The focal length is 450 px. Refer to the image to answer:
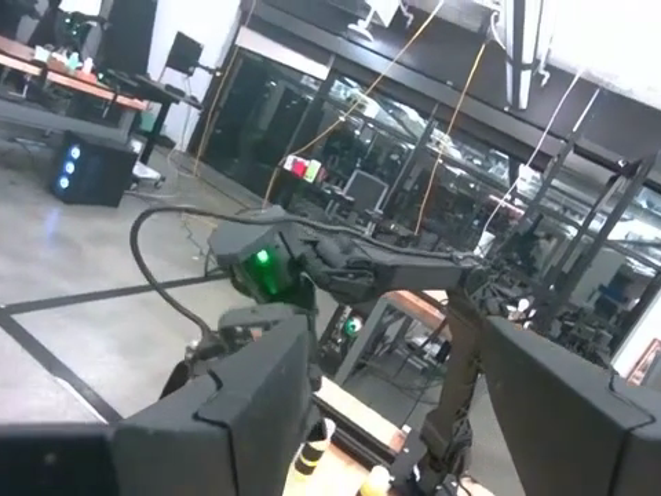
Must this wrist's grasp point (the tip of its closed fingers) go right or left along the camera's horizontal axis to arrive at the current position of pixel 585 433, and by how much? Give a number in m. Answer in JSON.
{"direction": "right", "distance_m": 0.020}

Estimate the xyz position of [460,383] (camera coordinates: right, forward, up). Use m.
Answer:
(0.201, 0.672, -0.209)

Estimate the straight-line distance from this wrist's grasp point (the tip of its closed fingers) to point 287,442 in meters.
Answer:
0.040

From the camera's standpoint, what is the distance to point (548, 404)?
0.243 ft

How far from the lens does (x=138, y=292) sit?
2.700m

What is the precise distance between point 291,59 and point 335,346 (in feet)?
11.392

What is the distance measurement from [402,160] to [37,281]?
10.902 ft

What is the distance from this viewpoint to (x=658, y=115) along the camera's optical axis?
3.872 meters

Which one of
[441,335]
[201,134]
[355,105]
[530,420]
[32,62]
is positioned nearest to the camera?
[530,420]

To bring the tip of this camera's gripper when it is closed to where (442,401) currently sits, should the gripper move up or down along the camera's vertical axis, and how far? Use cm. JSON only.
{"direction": "down", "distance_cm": 23.2}

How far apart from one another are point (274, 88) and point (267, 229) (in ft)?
16.036

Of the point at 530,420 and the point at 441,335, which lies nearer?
the point at 530,420

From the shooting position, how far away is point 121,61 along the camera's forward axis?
3.659m

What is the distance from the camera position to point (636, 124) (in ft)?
12.896

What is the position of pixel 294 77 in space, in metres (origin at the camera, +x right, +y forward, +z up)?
(-0.388, 4.893, 1.846)

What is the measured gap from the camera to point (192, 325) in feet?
8.634

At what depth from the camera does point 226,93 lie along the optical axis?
514.0 centimetres

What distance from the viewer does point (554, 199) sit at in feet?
13.729

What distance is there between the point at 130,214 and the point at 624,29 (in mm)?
4116

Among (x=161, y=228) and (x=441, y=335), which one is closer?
(x=441, y=335)

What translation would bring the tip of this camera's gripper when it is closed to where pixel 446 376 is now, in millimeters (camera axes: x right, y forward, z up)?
(168, 591, -186)

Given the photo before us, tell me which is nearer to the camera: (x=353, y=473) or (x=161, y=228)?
(x=353, y=473)

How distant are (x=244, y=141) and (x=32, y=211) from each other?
2451 millimetres

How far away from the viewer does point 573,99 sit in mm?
4128

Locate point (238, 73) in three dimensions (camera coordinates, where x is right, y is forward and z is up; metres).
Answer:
(-1.019, 5.100, 1.956)

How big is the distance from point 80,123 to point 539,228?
3.875 metres

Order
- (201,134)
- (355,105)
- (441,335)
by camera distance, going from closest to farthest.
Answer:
(441,335), (355,105), (201,134)
